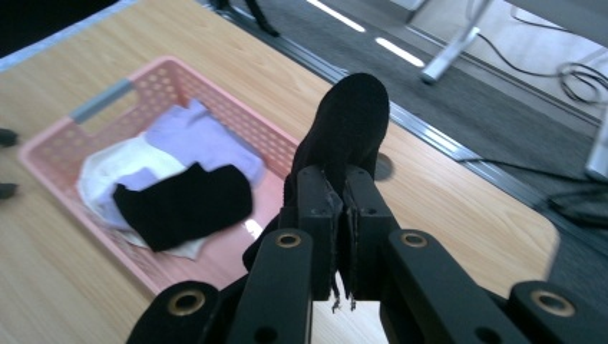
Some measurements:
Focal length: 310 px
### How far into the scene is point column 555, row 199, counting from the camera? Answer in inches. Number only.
46.9

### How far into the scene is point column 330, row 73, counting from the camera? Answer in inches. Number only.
55.4

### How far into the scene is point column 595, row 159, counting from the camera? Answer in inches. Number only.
49.9

